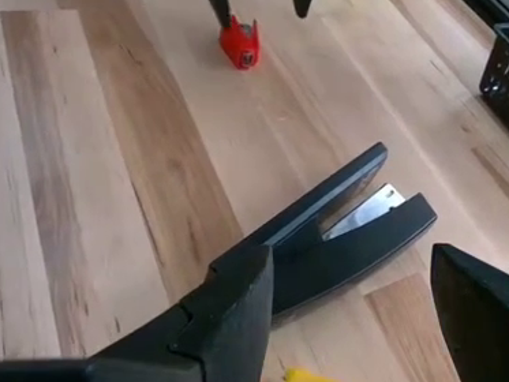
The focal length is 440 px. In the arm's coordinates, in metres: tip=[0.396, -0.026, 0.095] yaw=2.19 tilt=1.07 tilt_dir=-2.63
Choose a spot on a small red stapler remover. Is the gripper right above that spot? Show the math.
Small red stapler remover: at (240, 36)
Going straight down, the gripper lands at: (298, 376)
Offset right in the image ~ -0.050 m
Offset up in the image ~ 0.215 m
Image right, in the arm's axes = (cos(yaw), sin(yaw)) = (cos(2.19), sin(2.19)) = (-0.580, 0.814)
Image up, in the arm's axes = (-sin(yaw), cos(yaw)) = (-0.814, -0.580)
Move = offset right * image right + offset up * image up = -0.050 * (-0.580, 0.814) + 0.215 * (-0.814, -0.580) = (-0.146, -0.165) m
Goal = tip + move = (0.396, -0.026) + (-0.146, -0.165) = (0.250, -0.191) m
Distance to move = sqrt((-0.146)**2 + (-0.165)**2) = 0.220 m
Lined up (within 0.02 m)? 0.220 >= 0.02, so no
